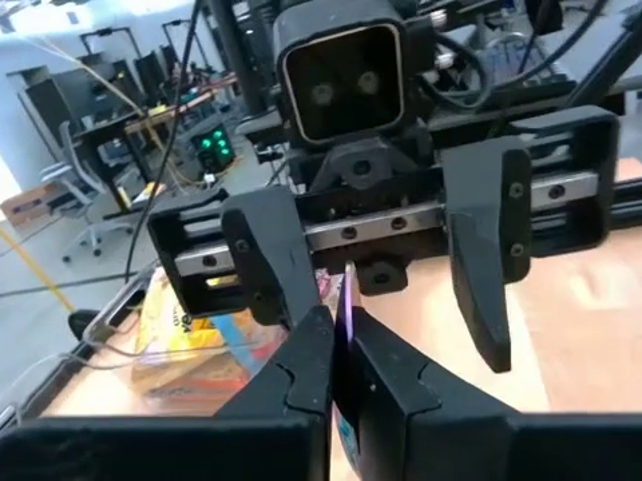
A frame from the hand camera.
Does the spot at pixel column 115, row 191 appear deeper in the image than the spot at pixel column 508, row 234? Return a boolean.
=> True
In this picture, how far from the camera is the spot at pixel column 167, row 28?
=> Looks like 512 centimetres.
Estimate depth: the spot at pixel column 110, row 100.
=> Depth: 442 centimetres.
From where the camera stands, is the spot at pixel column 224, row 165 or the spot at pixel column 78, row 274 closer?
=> Going with the spot at pixel column 78, row 274.
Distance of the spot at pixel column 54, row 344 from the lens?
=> 253 centimetres, roughly.
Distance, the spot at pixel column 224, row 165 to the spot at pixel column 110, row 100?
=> It's about 139 centimetres.
